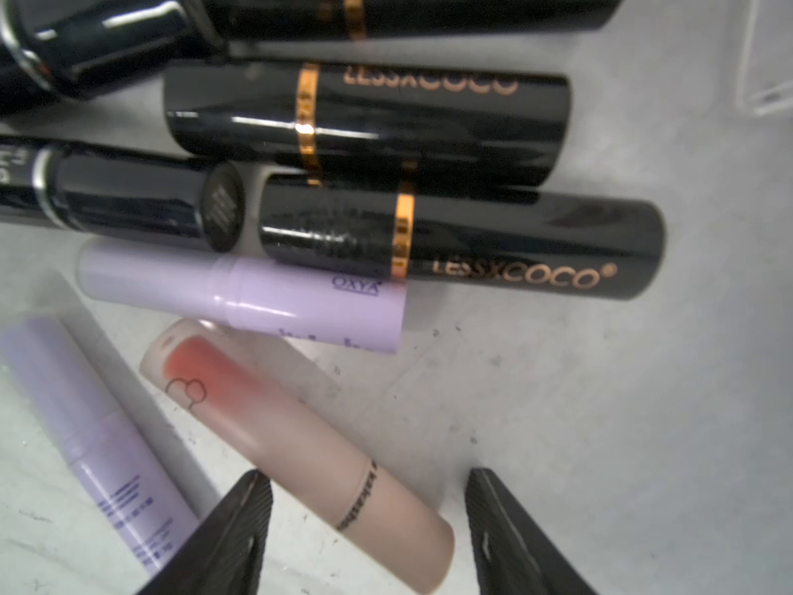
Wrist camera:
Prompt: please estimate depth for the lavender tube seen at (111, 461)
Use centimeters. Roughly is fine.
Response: 10 centimeters.

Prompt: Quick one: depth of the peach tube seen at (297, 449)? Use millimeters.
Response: 85 millimeters.

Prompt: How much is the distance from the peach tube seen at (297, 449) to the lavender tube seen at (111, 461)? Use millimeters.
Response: 65 millimeters.

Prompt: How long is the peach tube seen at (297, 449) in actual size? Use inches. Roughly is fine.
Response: 4 inches.

